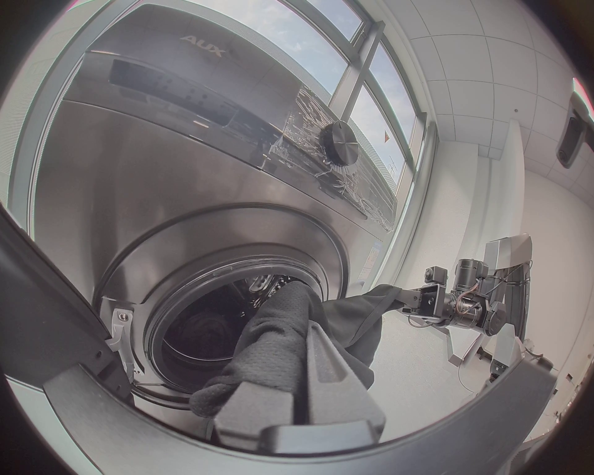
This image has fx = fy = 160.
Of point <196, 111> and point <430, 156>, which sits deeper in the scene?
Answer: Looks like point <430, 156>.
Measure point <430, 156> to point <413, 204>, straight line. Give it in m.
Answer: ~0.80 m
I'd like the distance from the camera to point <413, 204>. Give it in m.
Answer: Roughly 1.86 m from the viewpoint.
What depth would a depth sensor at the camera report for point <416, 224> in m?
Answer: Roughly 1.90 m from the viewpoint.
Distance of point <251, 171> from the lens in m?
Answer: 0.14 m, roughly.
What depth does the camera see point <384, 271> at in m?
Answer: 2.01 m, roughly.
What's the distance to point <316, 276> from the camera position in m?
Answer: Its depth is about 0.27 m.
